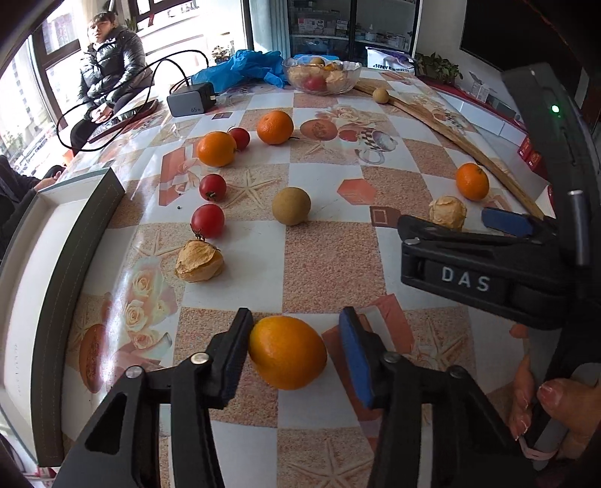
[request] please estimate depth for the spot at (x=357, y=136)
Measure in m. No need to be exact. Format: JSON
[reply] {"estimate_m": 0.22}
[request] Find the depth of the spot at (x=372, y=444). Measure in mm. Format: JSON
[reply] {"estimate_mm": 87}
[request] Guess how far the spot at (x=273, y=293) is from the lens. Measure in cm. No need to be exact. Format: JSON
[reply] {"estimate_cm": 13}
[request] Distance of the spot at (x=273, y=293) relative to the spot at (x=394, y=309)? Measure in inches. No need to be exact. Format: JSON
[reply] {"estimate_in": 3}
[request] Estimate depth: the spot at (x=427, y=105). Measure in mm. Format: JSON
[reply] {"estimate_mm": 287}
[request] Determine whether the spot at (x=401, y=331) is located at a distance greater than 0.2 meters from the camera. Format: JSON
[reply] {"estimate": false}
